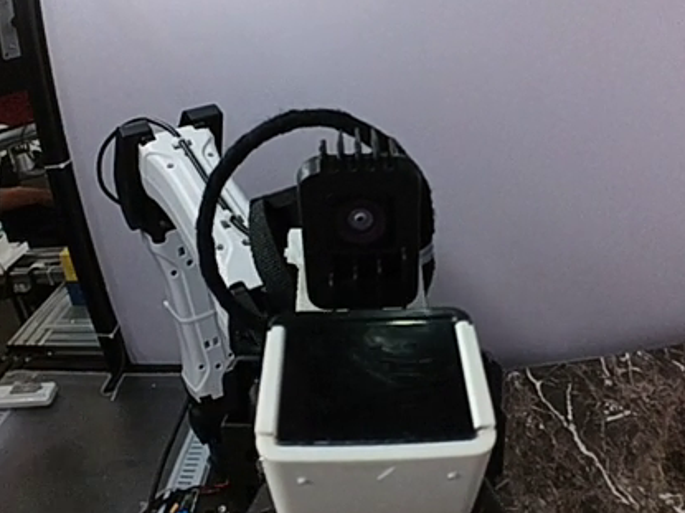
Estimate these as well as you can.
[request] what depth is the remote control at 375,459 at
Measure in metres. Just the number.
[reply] 0.070
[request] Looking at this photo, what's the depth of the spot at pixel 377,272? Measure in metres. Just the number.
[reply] 0.183
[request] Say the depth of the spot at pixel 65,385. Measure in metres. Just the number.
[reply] 0.859
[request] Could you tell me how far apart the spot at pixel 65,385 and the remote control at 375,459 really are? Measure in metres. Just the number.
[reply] 0.938
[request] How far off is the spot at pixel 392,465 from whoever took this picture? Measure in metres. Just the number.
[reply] 0.071
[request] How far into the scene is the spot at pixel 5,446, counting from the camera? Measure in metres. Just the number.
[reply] 0.723
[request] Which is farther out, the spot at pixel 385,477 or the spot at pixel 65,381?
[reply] spot at pixel 65,381
